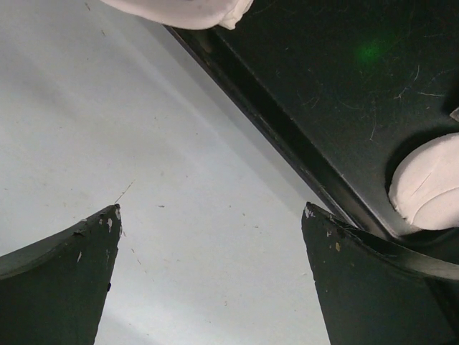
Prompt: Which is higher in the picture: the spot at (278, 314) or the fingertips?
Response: the fingertips

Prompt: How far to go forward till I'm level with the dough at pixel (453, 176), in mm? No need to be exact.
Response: 35

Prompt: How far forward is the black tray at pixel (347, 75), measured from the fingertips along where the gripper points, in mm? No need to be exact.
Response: 67

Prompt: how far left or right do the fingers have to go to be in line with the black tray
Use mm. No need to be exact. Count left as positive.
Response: -75

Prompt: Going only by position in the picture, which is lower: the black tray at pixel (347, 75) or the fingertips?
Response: the fingertips

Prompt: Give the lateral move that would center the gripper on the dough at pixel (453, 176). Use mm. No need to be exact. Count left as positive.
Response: -146

